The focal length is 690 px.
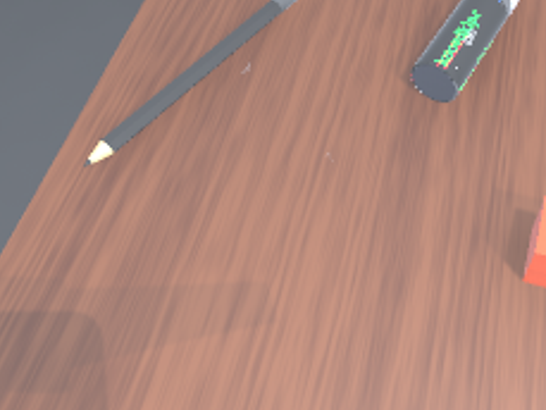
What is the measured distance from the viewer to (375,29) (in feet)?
0.965

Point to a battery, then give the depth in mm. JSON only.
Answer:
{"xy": [468, 32], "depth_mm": 261}

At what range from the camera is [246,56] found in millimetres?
293

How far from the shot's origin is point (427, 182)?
25.2 centimetres

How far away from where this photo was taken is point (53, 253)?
0.255 meters

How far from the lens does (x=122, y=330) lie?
23.8 cm

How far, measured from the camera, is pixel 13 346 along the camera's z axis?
0.240m

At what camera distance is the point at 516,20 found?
0.949ft

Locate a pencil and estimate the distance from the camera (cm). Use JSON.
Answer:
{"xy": [191, 77], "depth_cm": 28.2}
